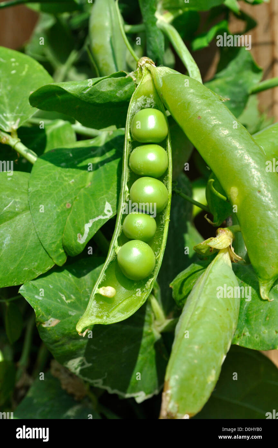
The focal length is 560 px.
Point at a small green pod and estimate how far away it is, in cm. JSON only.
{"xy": [202, 339], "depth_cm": 13.7}
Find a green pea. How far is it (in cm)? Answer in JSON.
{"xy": [136, 259], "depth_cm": 15.0}
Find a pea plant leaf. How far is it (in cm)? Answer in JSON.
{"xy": [104, 342], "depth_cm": 17.9}
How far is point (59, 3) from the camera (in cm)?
24.3
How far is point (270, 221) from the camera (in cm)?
14.6
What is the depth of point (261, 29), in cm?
25.3
